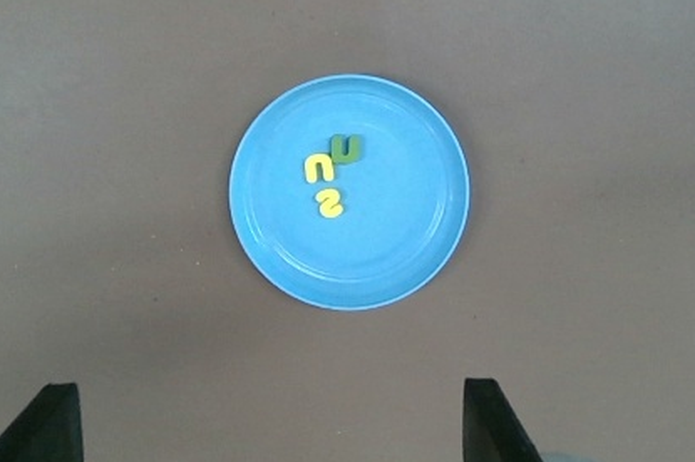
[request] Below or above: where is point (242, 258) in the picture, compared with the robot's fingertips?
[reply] Above
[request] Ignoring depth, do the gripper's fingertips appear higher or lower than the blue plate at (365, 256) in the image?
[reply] Lower
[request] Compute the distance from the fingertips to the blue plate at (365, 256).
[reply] Around 0.401m
